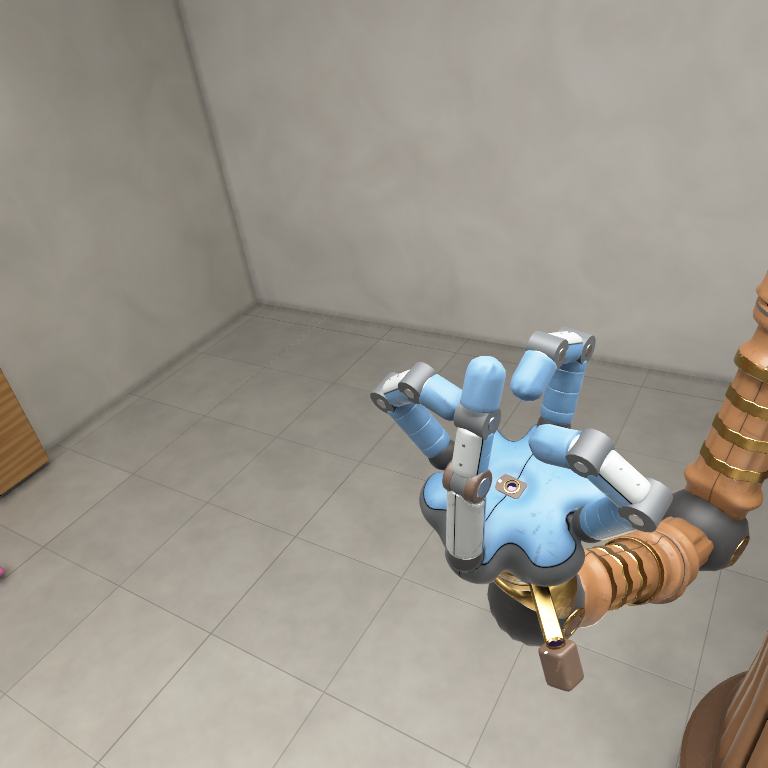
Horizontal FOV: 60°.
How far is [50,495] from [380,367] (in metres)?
1.589

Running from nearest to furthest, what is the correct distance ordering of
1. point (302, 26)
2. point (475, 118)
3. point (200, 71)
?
1. point (475, 118)
2. point (302, 26)
3. point (200, 71)

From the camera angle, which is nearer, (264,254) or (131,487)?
(131,487)

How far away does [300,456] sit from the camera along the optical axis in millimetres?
2811

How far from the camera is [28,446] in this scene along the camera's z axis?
2893mm

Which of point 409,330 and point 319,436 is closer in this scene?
point 319,436

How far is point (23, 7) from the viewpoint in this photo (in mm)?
2649

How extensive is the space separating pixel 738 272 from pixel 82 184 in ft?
9.256

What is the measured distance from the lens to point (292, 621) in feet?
6.937

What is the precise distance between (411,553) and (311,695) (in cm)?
58.0

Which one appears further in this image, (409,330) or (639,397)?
(409,330)

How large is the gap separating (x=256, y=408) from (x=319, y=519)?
866 millimetres

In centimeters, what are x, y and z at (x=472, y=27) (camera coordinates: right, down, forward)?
(34.7, -139.9, 259.8)

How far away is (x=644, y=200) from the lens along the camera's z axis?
8.575 ft

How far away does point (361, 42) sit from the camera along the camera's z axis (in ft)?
9.413

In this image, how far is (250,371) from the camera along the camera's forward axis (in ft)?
11.346

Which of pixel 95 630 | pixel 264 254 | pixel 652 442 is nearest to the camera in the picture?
pixel 95 630

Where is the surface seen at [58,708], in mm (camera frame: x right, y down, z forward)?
(-968, 965, 1968)

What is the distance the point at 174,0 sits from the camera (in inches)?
127.30

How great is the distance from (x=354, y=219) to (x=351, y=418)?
1.085 metres

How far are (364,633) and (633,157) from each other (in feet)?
6.556

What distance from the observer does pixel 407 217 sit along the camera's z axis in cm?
323.2

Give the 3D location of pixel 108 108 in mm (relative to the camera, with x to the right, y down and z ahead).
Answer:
(-1267, -1267, 3044)
